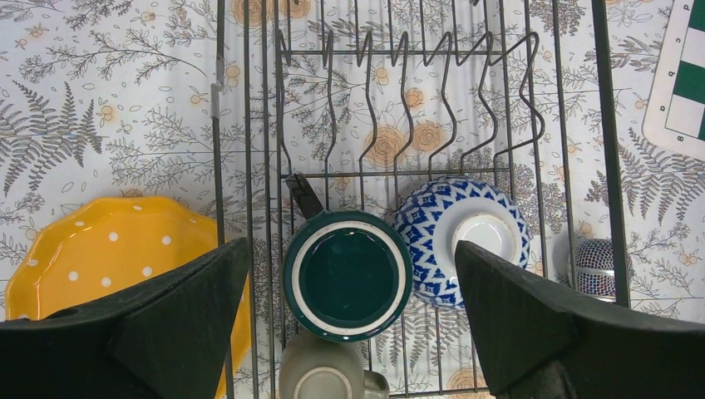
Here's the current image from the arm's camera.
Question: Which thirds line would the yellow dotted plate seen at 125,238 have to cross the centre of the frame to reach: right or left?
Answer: right

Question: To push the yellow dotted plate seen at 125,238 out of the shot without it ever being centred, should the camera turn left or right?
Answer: right

